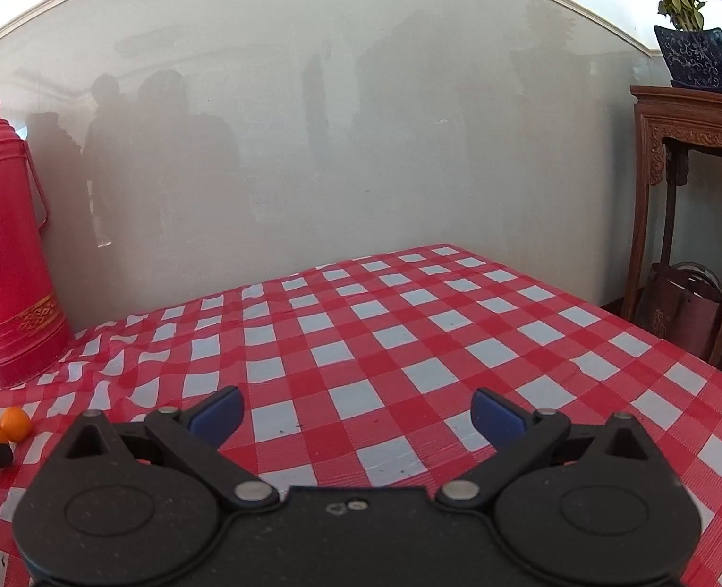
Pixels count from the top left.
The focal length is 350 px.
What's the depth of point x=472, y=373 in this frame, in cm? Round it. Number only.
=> 24
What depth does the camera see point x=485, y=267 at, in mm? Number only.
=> 432
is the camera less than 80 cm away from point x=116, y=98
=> yes
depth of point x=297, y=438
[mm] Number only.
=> 200
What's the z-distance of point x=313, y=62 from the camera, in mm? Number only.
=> 421
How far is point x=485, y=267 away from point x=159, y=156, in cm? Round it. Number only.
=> 46
